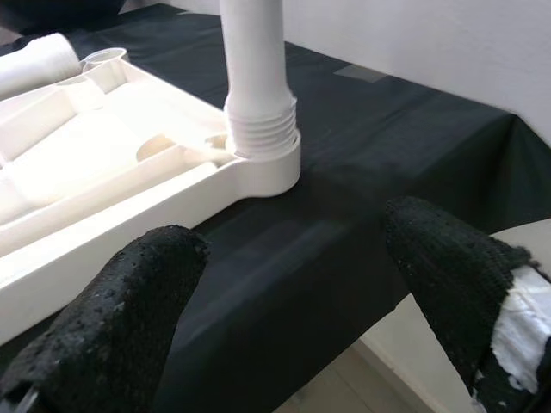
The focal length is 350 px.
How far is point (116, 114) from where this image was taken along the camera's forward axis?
0.374 metres

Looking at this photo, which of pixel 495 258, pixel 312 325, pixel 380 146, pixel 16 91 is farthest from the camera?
pixel 16 91

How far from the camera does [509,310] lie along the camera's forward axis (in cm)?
5.9

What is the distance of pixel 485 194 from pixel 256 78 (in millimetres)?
262

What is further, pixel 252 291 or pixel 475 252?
pixel 252 291

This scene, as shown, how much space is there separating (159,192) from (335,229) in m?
0.118

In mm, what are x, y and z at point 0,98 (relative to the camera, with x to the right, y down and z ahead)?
(-289, -114, 363)

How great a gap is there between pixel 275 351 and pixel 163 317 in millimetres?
155

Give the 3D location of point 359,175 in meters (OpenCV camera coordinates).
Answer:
(0.060, -0.024, 0.265)

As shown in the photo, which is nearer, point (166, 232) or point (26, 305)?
point (166, 232)

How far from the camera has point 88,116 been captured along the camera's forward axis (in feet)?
1.251

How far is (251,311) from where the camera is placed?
0.198m

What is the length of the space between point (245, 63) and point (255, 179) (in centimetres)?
7.4

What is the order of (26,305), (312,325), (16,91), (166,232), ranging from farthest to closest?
1. (16,91)
2. (312,325)
3. (26,305)
4. (166,232)

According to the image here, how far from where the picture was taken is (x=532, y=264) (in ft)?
0.202

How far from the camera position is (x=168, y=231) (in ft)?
0.290

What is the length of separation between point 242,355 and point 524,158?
12.09 inches

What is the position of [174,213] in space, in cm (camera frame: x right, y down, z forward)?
(-6.6, 0.4, 22.2)

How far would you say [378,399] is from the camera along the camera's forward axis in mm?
803

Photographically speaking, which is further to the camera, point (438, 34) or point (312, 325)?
point (438, 34)

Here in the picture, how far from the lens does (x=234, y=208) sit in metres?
0.246

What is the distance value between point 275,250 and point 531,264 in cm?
16.3

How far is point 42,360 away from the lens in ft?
0.173
